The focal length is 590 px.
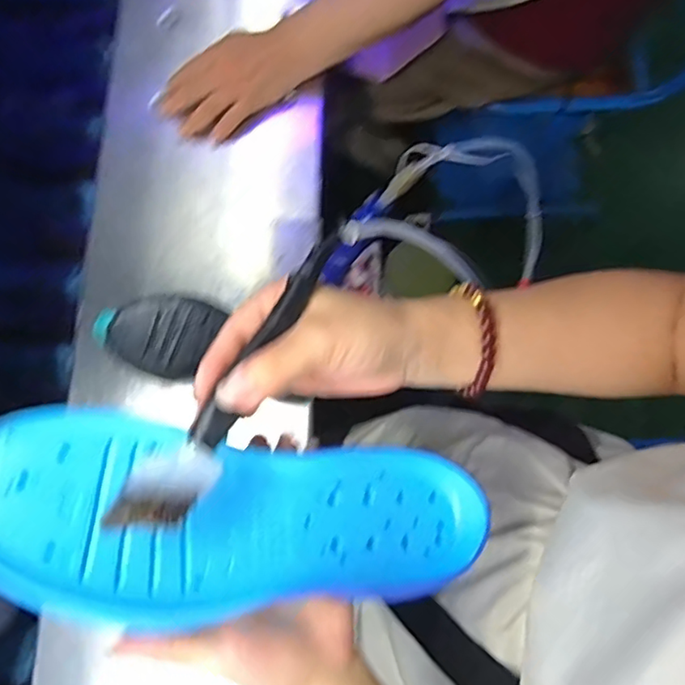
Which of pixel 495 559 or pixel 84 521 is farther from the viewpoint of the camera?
pixel 495 559

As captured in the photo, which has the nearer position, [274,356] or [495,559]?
[274,356]

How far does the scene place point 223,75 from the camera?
0.625 meters

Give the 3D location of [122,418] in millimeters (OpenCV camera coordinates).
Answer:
(-116, 40, 311)

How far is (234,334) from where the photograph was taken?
0.296 meters

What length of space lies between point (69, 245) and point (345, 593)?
1.763ft

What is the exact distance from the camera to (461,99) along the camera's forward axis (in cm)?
86.3

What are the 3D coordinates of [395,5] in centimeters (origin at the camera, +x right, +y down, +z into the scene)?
(5.0, -31.9, 55.6)

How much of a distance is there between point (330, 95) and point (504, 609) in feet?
3.782

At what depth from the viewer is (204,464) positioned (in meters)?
0.276

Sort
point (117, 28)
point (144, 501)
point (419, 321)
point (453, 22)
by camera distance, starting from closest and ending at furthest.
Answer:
point (144, 501), point (419, 321), point (117, 28), point (453, 22)

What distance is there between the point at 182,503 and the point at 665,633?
0.205 meters

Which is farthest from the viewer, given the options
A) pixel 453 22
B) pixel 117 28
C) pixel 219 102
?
pixel 453 22

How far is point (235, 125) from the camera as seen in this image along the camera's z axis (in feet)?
2.119

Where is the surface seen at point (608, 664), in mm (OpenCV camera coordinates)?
(108, 131, 240)

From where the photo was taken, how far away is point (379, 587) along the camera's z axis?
32.6 centimetres

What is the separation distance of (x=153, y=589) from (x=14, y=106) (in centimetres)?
74.7

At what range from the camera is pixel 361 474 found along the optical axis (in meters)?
0.351

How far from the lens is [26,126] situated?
0.764 meters

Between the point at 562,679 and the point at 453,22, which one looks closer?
the point at 562,679

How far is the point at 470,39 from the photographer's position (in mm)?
785

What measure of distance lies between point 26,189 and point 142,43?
22.7 cm

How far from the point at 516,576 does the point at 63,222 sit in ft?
1.989
